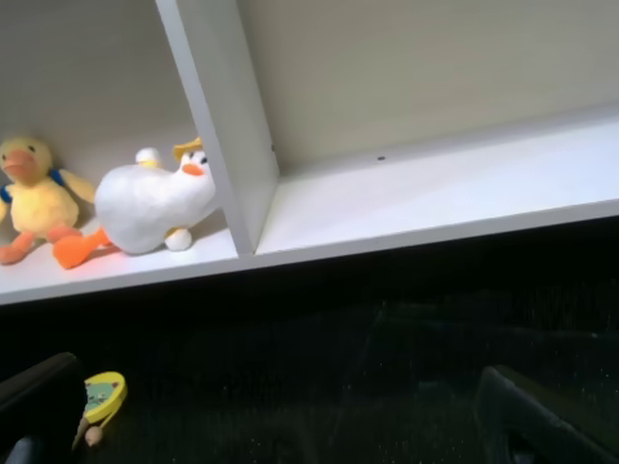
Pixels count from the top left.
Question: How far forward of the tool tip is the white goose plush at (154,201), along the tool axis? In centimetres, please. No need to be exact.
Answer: 24

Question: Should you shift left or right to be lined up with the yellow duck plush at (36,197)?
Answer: left

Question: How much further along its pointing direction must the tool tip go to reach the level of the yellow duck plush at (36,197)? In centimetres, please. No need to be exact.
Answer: 33

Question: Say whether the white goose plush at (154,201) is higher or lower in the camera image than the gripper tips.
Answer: higher

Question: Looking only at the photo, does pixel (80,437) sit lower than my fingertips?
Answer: yes

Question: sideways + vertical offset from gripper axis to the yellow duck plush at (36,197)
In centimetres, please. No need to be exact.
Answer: left by 27 and down by 10

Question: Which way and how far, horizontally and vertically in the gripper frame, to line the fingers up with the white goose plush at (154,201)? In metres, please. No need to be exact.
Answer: left by 0.11 and down by 0.06

